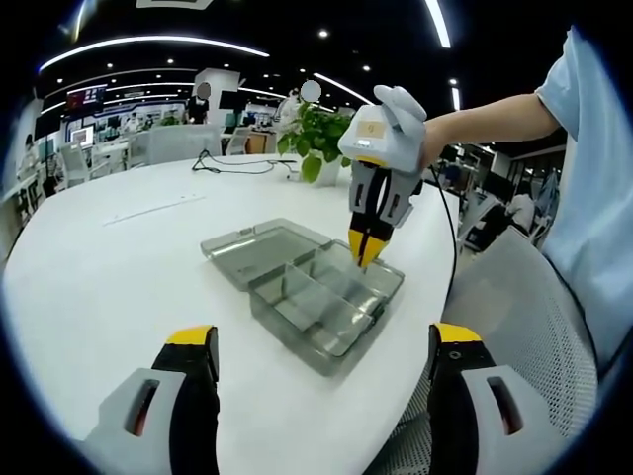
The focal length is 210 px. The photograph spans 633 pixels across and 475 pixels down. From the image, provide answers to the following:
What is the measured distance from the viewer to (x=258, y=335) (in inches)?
7.53

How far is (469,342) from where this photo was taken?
0.239 feet

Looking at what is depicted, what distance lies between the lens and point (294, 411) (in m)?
0.128

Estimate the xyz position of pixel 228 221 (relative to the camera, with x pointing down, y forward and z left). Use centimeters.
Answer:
(-3.1, 39.0, 18.6)

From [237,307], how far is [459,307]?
1.091 ft

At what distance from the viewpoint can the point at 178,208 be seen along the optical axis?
0.396 meters

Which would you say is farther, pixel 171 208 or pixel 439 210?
pixel 439 210

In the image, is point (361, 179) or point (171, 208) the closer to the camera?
point (361, 179)

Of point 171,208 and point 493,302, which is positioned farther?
point 171,208

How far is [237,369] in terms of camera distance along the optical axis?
0.151 metres

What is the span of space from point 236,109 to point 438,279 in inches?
157.49

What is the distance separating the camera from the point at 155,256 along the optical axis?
0.811 feet

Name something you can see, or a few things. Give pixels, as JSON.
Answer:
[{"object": "box", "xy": [296, 318]}]

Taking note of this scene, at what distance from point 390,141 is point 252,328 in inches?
8.72

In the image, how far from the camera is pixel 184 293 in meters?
0.211

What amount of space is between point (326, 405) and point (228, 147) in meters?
2.988

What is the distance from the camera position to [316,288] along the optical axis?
0.214 metres

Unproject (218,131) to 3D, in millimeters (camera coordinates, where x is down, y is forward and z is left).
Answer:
(-633, 1027, 621)
